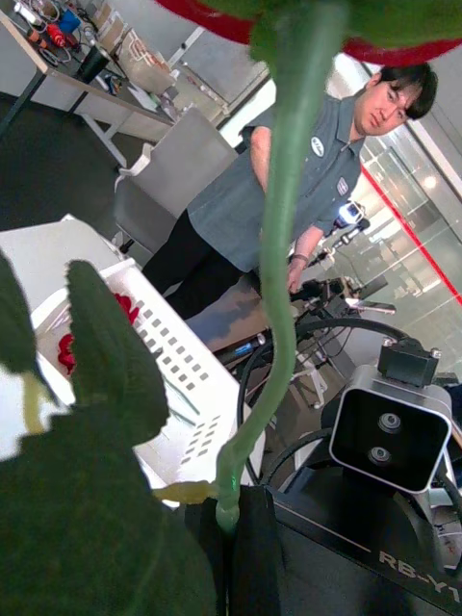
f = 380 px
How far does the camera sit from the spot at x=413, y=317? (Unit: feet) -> about 15.4 feet
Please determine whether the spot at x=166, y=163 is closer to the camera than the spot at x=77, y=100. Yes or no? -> yes
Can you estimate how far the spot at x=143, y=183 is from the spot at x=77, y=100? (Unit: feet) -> about 5.0 feet
